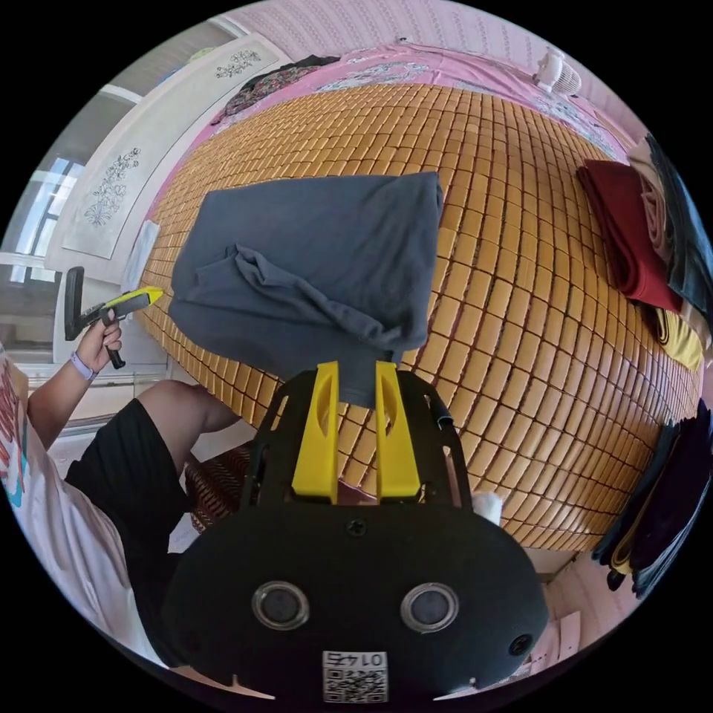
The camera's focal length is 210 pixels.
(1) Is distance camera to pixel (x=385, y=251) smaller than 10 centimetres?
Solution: nope
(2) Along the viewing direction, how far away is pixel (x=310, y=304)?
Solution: 25.5 centimetres
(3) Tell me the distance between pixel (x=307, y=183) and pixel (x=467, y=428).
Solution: 43.7 centimetres
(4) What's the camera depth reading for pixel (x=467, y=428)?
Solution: 20.9 centimetres
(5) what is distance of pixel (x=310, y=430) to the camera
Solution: 7.6 centimetres
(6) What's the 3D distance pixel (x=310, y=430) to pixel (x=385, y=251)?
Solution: 22.1 centimetres
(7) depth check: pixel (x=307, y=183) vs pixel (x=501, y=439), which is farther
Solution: pixel (x=307, y=183)
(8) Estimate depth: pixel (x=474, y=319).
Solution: 20.8 centimetres
